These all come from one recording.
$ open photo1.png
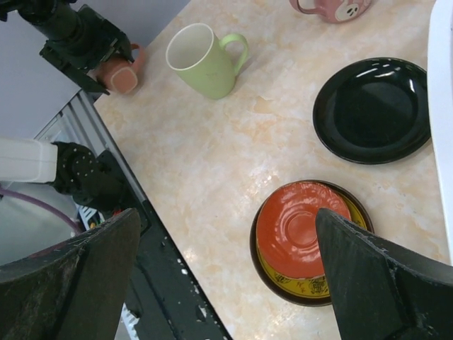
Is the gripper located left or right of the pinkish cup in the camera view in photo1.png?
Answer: Left.
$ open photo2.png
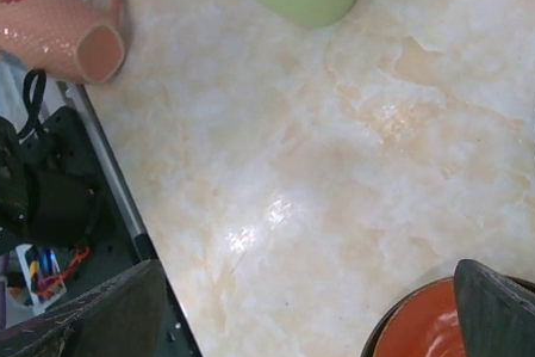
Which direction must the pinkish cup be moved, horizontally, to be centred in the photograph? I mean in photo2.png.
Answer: Right.
